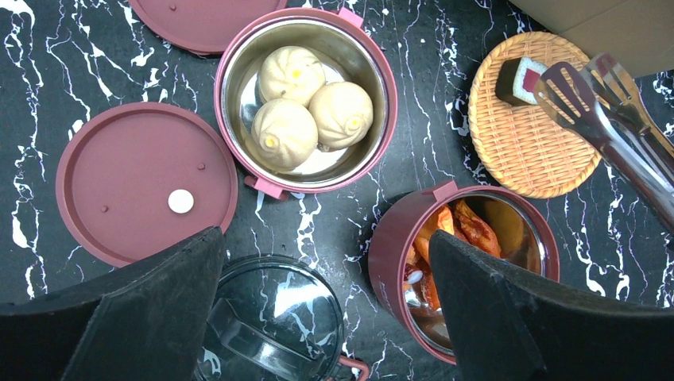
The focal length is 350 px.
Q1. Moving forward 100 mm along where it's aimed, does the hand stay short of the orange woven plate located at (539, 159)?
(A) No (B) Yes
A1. B

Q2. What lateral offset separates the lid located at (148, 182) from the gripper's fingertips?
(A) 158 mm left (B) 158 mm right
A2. A

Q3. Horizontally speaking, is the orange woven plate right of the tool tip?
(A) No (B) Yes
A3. B

